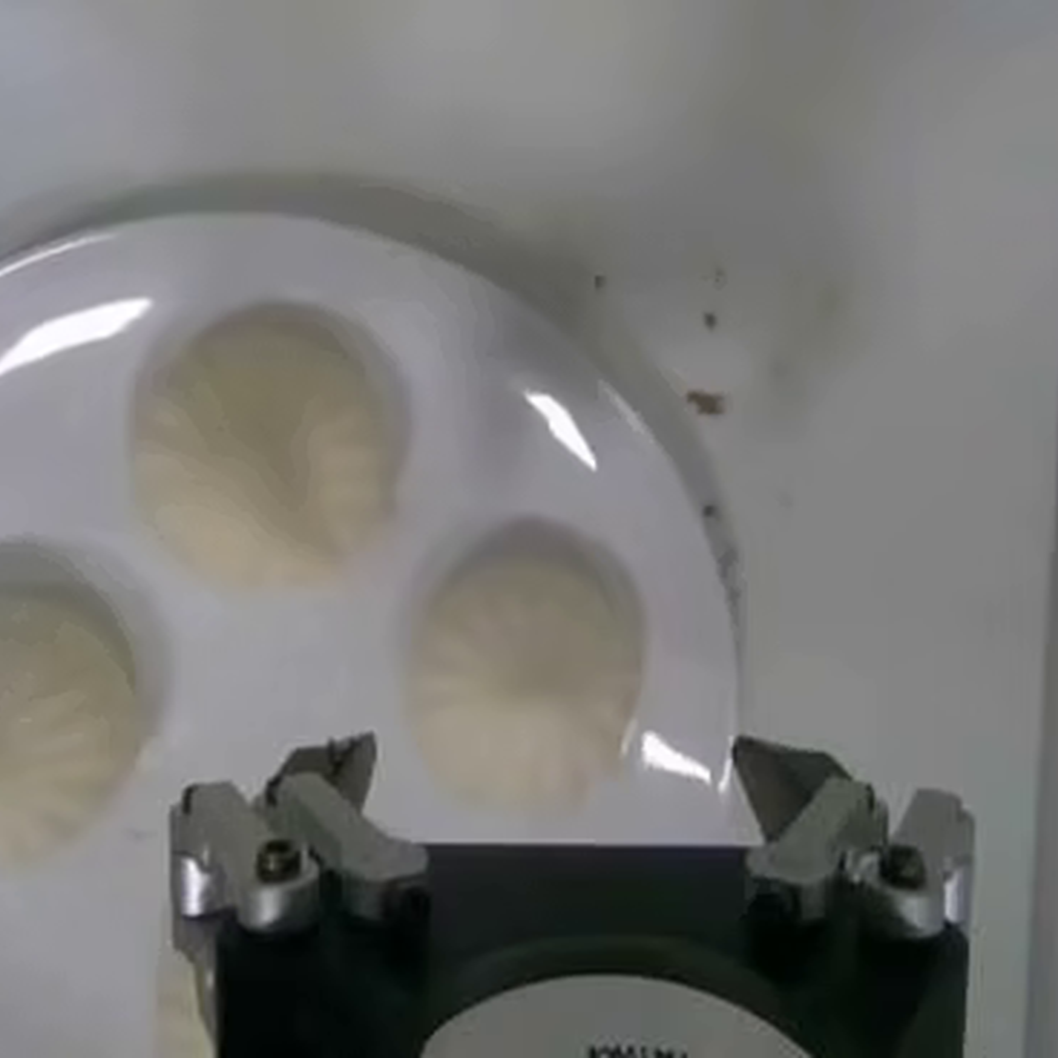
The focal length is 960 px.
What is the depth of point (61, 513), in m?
0.29
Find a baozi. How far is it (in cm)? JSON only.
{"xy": [524, 662], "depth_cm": 32.4}
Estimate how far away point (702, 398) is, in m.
0.34
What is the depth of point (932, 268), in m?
0.35
